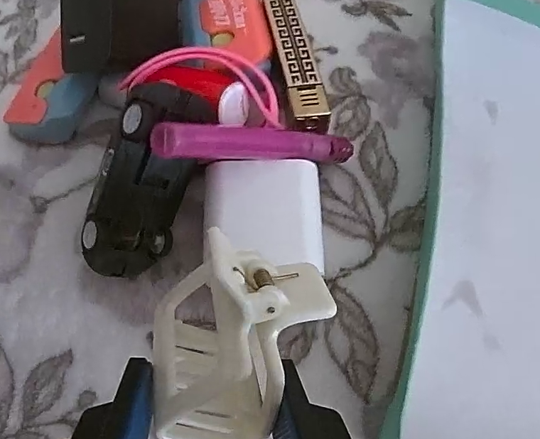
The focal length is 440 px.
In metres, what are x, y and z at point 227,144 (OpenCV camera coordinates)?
(-0.014, -0.025, 0.143)

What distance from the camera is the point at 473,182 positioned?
0.183 m

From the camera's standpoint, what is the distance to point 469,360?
156mm

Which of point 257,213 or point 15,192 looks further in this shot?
point 15,192

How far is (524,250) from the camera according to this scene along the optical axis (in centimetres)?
17.1

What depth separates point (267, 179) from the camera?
0.156 metres

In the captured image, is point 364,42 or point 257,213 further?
point 364,42

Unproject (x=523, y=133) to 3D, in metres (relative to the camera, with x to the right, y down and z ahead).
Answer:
(0.130, -0.045, 0.193)

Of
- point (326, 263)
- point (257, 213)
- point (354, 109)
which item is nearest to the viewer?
point (257, 213)

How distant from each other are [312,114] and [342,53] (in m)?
0.060

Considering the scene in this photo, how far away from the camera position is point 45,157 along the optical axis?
19.3cm

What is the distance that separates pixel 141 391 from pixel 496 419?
0.458 feet

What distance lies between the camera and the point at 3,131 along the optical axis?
200mm

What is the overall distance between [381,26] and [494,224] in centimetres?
12.1

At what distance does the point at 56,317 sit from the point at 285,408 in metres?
0.117

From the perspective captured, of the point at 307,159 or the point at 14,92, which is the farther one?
the point at 14,92

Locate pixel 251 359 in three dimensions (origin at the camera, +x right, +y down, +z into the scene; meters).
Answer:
(-0.004, 0.033, 0.101)

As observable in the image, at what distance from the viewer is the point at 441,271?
169 millimetres

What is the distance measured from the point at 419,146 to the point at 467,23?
0.097m

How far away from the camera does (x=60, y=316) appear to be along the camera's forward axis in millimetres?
164

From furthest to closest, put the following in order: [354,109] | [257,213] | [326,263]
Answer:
[354,109], [326,263], [257,213]

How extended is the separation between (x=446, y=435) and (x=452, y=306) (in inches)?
2.01

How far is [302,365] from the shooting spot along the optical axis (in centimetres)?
15.9
